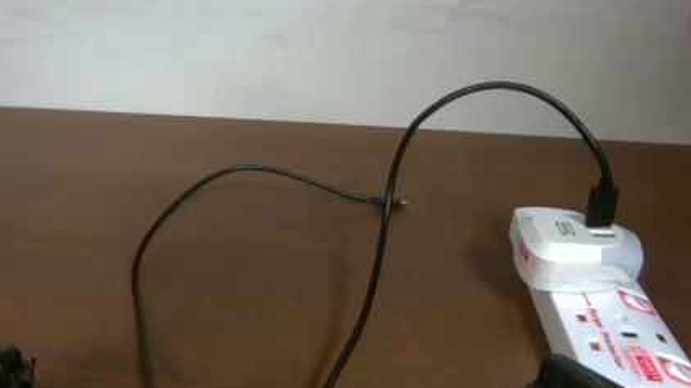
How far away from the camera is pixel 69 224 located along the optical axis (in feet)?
1.368

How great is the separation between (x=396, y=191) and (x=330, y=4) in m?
0.217

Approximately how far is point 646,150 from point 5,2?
0.734 metres

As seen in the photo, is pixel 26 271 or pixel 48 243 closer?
pixel 26 271

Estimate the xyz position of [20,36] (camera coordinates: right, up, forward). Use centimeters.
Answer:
(-38.2, 18.5, 57.5)

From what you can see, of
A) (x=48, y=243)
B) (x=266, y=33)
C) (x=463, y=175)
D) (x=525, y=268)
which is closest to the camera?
(x=525, y=268)

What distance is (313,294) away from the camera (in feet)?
1.209

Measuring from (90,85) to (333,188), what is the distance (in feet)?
1.115

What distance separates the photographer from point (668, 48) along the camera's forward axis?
58.0 cm

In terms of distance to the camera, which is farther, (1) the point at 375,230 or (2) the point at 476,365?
(1) the point at 375,230

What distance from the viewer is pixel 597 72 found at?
59.5 cm

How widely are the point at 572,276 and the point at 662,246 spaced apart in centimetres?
15.8

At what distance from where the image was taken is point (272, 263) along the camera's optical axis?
0.393 metres

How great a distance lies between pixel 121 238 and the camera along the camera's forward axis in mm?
405

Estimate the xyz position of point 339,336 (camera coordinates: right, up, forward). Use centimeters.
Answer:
(-0.5, -9.0, 33.7)

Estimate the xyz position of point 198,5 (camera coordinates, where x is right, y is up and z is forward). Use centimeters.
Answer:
(-16.1, 20.6, 55.9)

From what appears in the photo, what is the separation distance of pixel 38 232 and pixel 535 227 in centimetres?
37.4

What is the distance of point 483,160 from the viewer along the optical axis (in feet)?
1.867

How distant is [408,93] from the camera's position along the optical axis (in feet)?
1.996

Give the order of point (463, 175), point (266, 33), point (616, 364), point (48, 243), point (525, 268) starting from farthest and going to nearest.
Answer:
1. point (266, 33)
2. point (463, 175)
3. point (48, 243)
4. point (525, 268)
5. point (616, 364)

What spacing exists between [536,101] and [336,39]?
0.765 feet

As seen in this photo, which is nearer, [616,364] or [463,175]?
[616,364]

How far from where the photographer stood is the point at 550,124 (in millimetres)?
625
